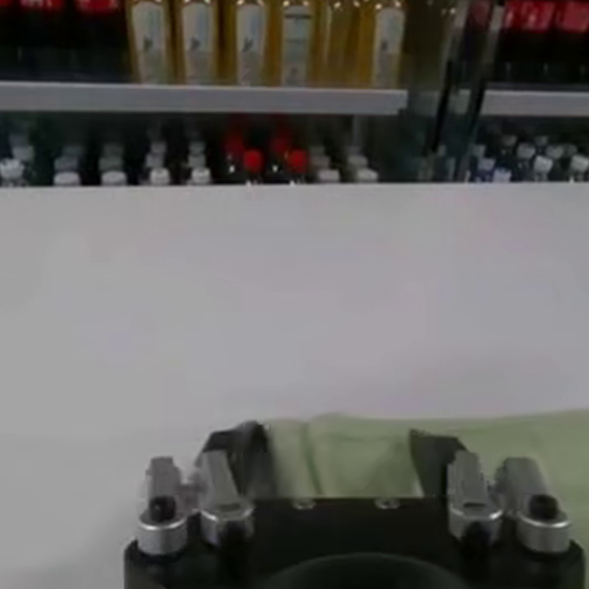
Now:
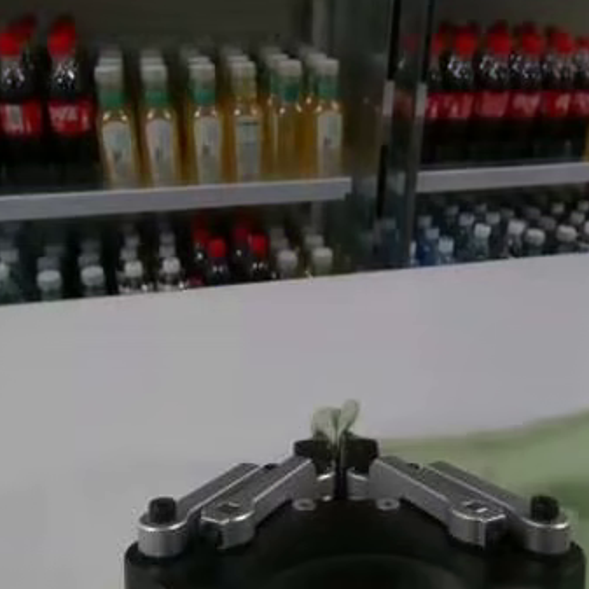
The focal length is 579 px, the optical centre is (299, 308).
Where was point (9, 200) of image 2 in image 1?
[25, 86]
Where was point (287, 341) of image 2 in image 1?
[360, 258]
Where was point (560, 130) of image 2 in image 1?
out of view
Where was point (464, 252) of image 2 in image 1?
hidden
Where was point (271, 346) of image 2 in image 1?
[341, 263]
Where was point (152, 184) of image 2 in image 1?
[185, 80]
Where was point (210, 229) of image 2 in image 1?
[245, 141]
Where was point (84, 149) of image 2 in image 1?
[110, 35]
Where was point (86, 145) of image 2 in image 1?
[113, 30]
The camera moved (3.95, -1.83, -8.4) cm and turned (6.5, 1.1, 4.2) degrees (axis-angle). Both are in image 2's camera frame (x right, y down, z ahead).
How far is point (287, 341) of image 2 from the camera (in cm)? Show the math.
Same point in image 1: (360, 258)
Lens distortion: small
Without the rotation = (360, 258) rotated by (-6.5, -1.1, -4.2) degrees = (347, 320)
Parallax in x = 347 − 287 = 60 px
Pixels from centre = 347 − 299 = 48 px
Depth = (focal length × move right − pixels from centre × move ahead) ÷ parallax = (579 × 3.95 − 48 × (-8.4)) ÷ 60 = (2287.05 − (-403.2)) ÷ 60 = 2690.25 ÷ 60 = 44.8 cm
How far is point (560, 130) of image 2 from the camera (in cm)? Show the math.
Same point in image 1: out of view, so can't triangulate
Estimated depth ≈ 115.6 cm
